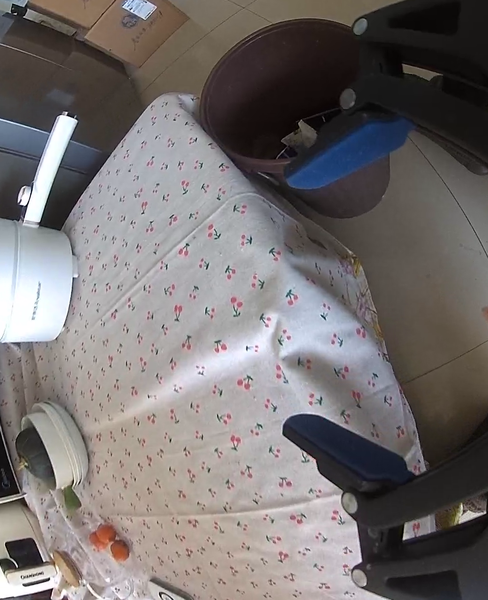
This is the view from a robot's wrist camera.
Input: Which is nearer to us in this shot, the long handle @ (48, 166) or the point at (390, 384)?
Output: The point at (390, 384)
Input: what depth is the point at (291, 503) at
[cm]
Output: 23.7 cm
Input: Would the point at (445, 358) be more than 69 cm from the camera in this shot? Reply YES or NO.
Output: NO
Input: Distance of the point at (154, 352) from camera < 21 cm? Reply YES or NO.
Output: NO
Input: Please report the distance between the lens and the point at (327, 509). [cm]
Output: 21.8 cm
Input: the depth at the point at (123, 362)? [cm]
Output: 36.0 cm
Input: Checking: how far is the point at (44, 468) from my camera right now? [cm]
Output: 36.0 cm
